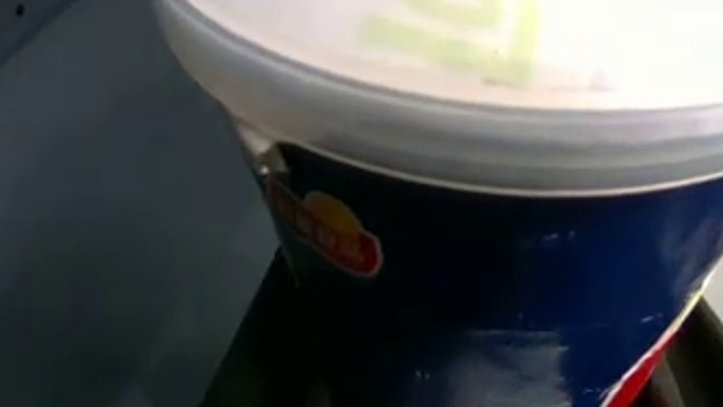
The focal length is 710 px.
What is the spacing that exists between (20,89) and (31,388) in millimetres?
152

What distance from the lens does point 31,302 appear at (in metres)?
0.27

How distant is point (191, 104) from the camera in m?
0.33

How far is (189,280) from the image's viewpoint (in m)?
0.28

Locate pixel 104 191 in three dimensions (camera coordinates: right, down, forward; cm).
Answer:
(-10.6, -0.4, 30.3)

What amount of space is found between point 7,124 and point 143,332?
129mm

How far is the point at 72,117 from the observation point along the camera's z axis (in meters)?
0.33

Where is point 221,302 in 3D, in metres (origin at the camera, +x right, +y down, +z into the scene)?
(-0.052, 0.037, 0.270)

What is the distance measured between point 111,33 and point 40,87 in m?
0.05

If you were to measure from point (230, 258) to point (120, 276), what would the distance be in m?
0.04

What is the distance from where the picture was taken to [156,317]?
10.53 inches

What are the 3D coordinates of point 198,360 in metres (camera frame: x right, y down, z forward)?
(-0.058, 0.057, 0.257)

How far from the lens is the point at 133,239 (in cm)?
28.8

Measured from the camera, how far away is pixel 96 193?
11.91 inches

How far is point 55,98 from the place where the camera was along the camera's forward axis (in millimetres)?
337

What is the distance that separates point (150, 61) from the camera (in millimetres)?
352
